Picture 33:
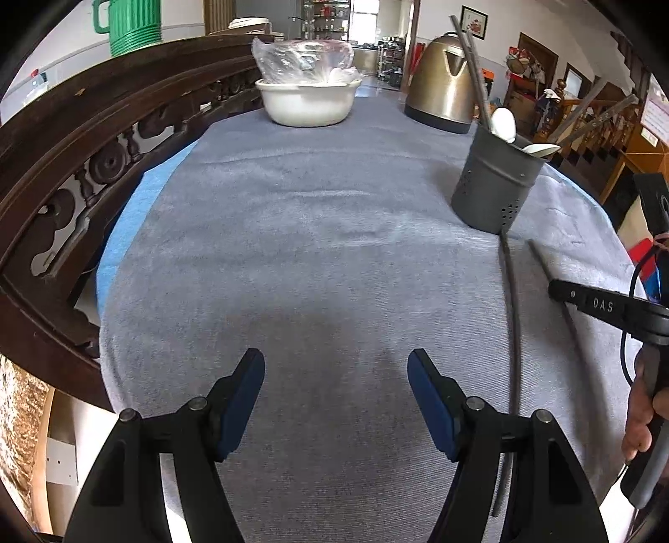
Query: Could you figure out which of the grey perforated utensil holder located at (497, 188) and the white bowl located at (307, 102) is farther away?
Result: The white bowl.
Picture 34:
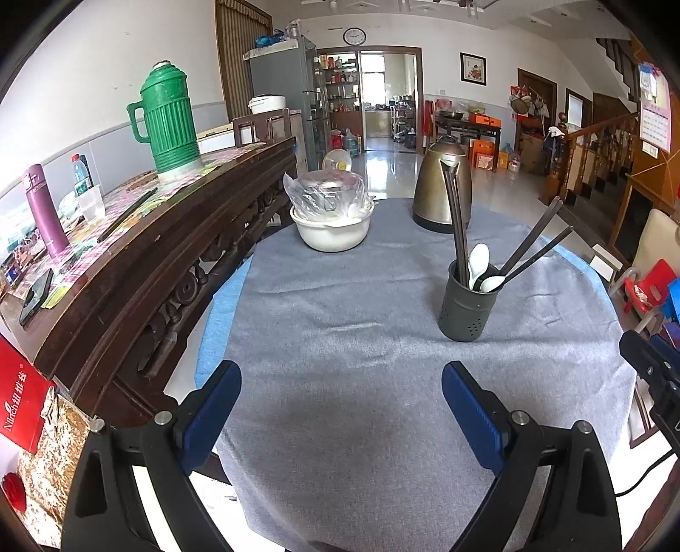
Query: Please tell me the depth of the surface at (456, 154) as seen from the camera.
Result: 19.6 inches.
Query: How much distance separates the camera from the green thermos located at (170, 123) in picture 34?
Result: 16.6 inches.
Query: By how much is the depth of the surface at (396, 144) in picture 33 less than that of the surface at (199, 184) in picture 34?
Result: 2.7 inches.
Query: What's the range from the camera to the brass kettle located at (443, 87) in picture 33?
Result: 14.0 inches.
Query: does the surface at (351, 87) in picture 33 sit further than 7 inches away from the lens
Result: Yep.
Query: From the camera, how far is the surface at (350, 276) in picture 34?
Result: 19.4 inches.
